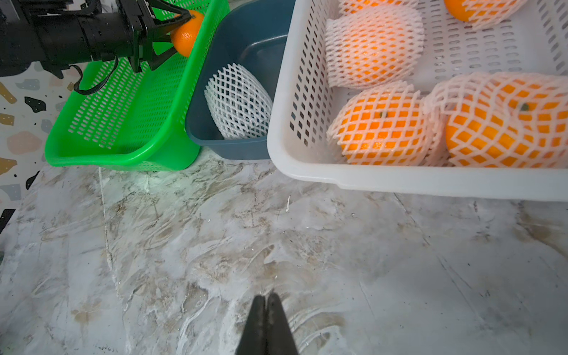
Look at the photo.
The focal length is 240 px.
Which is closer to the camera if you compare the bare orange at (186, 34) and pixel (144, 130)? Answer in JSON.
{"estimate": "bare orange at (186, 34)"}
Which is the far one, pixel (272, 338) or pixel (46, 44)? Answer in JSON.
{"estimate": "pixel (46, 44)"}
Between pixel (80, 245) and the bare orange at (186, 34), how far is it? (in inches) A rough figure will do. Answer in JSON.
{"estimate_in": 14}
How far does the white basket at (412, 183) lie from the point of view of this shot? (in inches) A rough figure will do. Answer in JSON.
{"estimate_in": 6}
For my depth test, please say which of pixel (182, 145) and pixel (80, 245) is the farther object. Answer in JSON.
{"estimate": "pixel (80, 245)"}
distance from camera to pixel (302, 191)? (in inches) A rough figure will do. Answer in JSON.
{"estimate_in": 11}
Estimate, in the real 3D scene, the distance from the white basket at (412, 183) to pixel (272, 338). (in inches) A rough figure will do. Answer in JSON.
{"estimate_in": 5}
